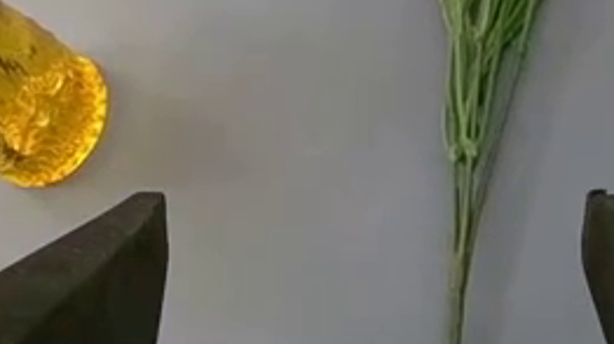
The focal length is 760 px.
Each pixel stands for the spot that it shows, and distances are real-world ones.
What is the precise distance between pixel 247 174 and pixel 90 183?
7.2cm

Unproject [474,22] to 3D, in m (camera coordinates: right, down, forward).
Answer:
(0.058, -0.052, 0.260)

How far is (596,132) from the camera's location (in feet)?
0.807

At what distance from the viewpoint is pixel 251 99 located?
29.8cm

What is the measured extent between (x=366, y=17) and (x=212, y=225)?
3.89 inches

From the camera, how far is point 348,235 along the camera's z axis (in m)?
0.269

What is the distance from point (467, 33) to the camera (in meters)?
0.259

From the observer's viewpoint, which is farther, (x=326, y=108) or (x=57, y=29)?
(x=57, y=29)

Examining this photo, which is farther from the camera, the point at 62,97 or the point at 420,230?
the point at 62,97

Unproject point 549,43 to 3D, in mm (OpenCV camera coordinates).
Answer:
(84, -45, 259)

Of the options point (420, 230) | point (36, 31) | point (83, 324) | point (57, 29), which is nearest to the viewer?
point (83, 324)

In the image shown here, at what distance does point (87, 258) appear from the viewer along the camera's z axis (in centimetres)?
8.4

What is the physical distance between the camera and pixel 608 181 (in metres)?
0.241

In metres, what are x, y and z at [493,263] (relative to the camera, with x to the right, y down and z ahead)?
(0.060, 0.029, 0.248)

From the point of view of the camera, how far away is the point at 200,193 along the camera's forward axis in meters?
0.295

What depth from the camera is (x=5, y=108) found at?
28.1 centimetres

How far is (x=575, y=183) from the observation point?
0.245 m

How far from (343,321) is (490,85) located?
0.308 ft

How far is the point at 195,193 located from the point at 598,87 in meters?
0.152

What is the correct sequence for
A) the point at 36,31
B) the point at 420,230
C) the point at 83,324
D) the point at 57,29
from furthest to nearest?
the point at 57,29 > the point at 36,31 > the point at 420,230 > the point at 83,324

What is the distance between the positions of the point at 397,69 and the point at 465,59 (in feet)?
0.095

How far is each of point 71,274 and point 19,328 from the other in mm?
12
